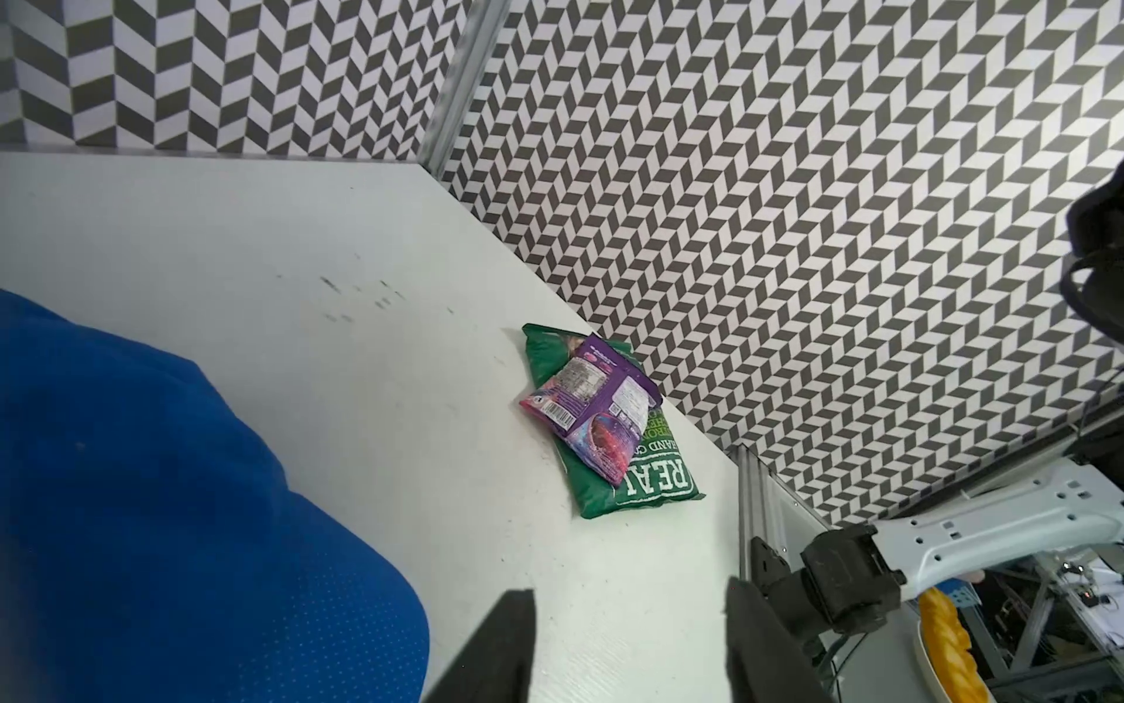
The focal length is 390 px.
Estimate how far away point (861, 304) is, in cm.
56.9
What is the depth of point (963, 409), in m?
0.583
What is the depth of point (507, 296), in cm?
57.6
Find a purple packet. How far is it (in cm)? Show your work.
Location: (595, 401)
Edges: (561, 370), (639, 441)
Size in pixels = sqrt((639 - 561)^2 + (441 - 370)^2) = 105 px
Physical size: about 11.7 cm
Distance = focal length * physical size / size in pixels = 390 * 11.7 / 105 = 43.5 cm
